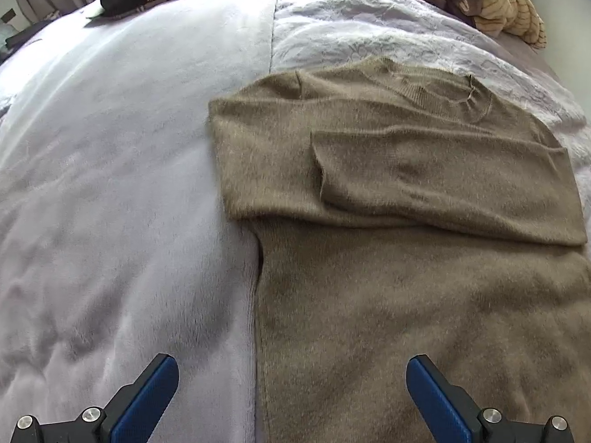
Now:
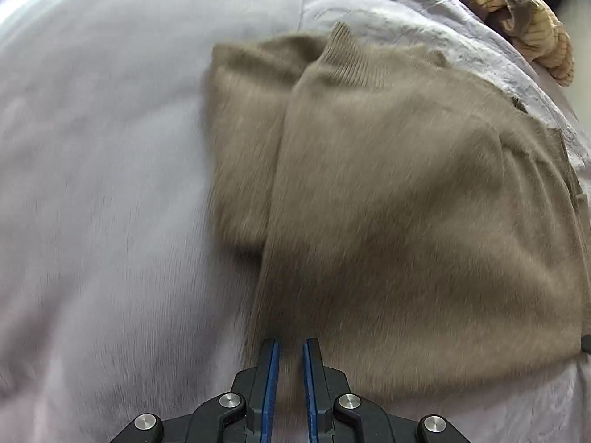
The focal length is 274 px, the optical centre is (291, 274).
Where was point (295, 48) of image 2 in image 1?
[268, 86]
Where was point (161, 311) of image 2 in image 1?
[196, 270]
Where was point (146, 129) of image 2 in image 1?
[176, 165]
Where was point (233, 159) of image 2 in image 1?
[231, 175]
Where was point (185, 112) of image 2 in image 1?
[200, 150]
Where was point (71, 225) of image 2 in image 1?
[134, 229]
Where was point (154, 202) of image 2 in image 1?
[187, 208]
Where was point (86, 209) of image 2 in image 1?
[144, 219]
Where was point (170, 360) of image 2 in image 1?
[202, 300]
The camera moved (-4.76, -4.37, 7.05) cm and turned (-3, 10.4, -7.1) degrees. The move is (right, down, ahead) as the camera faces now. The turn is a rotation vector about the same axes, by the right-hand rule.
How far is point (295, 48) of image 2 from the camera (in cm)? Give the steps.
In image 1: (268, 86)
Lens distortion: too large to triangulate
Depth by eye ≈ 16.1 cm
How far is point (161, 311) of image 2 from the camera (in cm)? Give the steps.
In image 1: (196, 270)
Lens distortion: too large to triangulate
Depth by eye ≈ 12.2 cm
